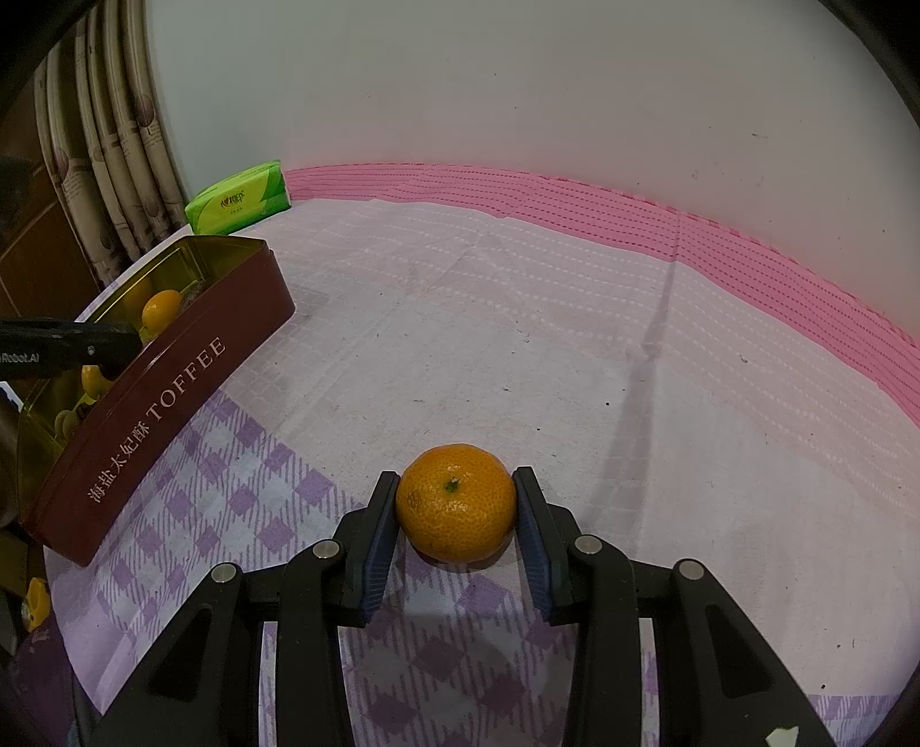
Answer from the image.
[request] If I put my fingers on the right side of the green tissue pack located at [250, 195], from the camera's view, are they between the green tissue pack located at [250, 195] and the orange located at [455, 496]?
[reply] yes
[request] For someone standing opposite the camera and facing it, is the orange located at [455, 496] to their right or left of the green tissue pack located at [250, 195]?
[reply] left
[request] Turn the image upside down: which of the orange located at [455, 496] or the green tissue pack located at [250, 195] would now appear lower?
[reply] the green tissue pack
